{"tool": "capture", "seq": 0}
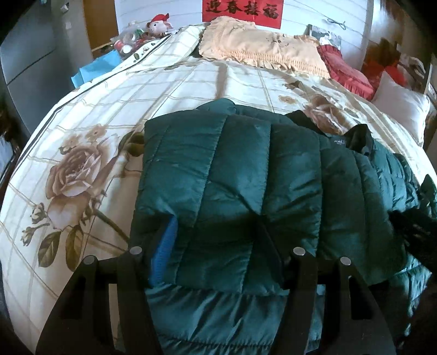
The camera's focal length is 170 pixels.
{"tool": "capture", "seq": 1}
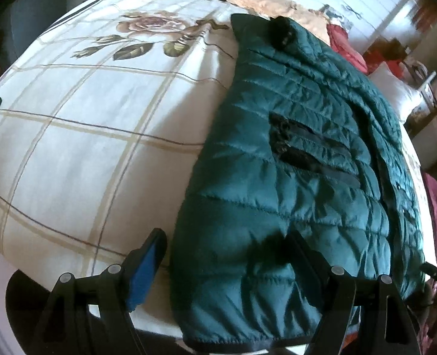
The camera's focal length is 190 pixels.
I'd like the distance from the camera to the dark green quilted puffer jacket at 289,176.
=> About 0.132 m
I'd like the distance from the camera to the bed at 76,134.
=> About 0.131 m
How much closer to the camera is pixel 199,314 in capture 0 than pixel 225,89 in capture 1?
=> 0.113 m
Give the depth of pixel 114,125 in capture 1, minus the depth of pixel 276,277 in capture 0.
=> 0.075 m
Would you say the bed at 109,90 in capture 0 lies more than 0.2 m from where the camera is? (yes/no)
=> Yes
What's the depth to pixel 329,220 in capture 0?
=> About 0.103 m
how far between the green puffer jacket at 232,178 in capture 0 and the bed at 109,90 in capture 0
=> About 0.479 m
